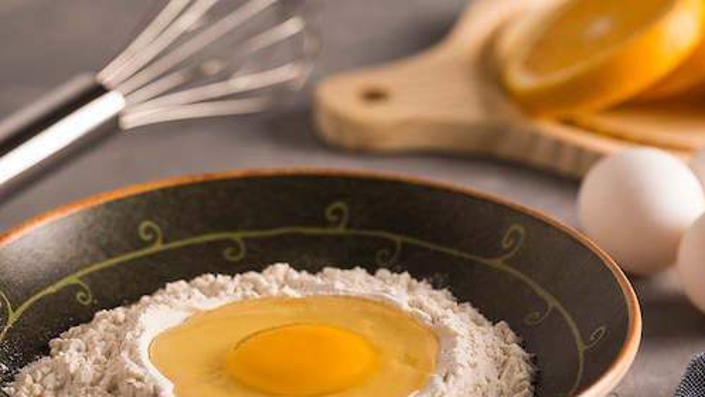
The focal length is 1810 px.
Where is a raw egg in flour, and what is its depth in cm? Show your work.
Position in the image: (296, 358)
Edge pixels: (152, 360), (435, 355)
Size in pixels = √((435 - 152)² + (360 - 355)²) = 283 px
Real size ≈ 8.4 cm
Depth = focal length × real size / size in pixels = 1810 × 8.4 / 283 = 53.7 cm
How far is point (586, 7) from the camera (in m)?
0.78
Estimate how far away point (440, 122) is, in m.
0.78
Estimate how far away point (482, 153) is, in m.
0.79
